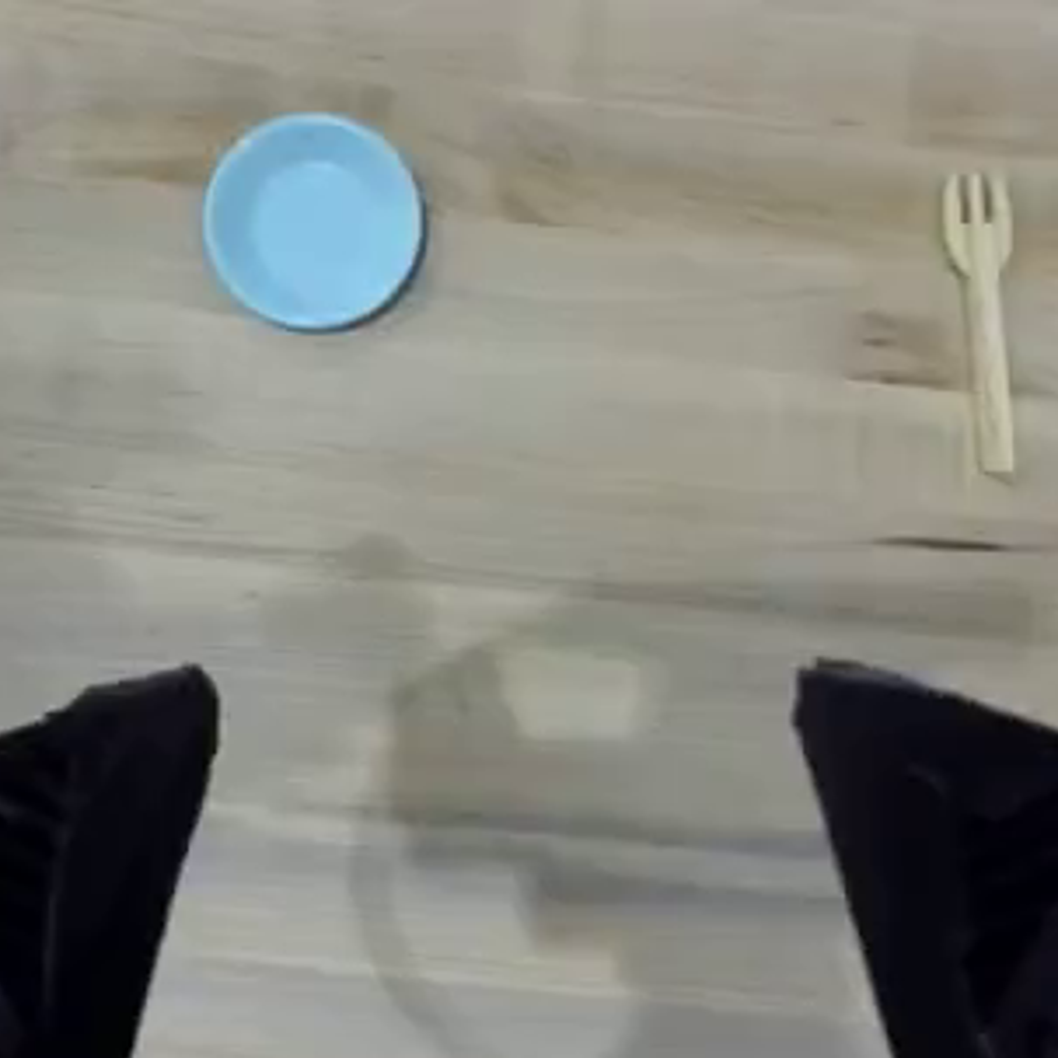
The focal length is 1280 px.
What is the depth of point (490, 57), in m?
0.48
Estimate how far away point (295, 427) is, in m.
0.47
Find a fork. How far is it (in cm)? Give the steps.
Position in the image: (975, 207)
Edges: (976, 175), (981, 469)
Size in pixels = √((981 - 976)² + (469 - 175)²) = 294 px
Physical size ≈ 11.1 cm
Distance = focal length · physical size / size in pixels = 1280 · 11.1 / 294 = 48.3 cm
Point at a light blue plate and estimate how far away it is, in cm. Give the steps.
Position in the image: (316, 225)
Edges: (204, 223), (424, 223)
Size in pixels = 424 - 204 = 220 px
Physical size ≈ 8.0 cm
Distance = focal length · physical size / size in pixels = 1280 · 8.0 / 220 = 46.5 cm
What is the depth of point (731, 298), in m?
0.48
